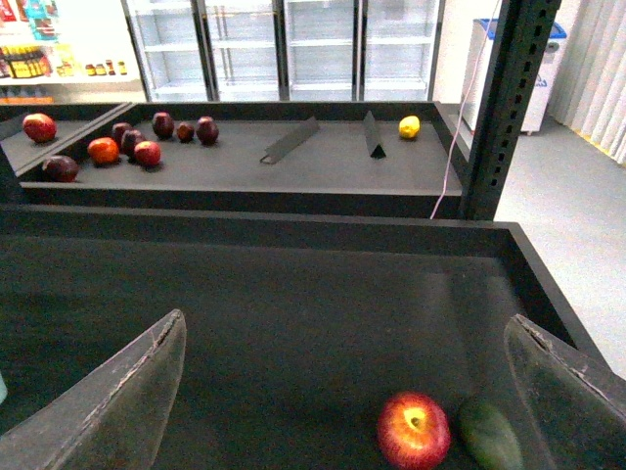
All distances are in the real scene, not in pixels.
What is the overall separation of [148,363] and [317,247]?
72.1cm

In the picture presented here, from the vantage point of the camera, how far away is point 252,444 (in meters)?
0.47

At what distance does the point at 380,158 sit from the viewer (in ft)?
3.87

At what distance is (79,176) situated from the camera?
1.12 meters

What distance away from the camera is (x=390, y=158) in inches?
46.31

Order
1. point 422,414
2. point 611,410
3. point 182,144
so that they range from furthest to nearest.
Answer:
point 182,144
point 422,414
point 611,410

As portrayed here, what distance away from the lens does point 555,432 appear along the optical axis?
0.272ft

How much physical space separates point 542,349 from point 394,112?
1.46 meters

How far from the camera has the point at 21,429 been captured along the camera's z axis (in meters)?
0.06

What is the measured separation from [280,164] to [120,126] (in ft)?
1.88

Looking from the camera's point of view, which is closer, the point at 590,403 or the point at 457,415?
the point at 590,403

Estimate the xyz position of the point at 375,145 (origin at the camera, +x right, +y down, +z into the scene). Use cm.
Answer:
(18.8, -28.8, 118.7)

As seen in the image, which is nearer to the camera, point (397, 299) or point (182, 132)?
point (397, 299)

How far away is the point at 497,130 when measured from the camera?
65.4cm

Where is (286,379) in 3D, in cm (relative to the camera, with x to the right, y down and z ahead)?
(-3.8, 19.6, 54.5)

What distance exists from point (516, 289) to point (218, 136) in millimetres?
1072

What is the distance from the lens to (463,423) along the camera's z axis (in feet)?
1.49

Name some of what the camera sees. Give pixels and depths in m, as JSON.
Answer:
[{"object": "apple", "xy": [413, 429], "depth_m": 0.423}, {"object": "upright post", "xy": [509, 98], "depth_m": 0.617}]
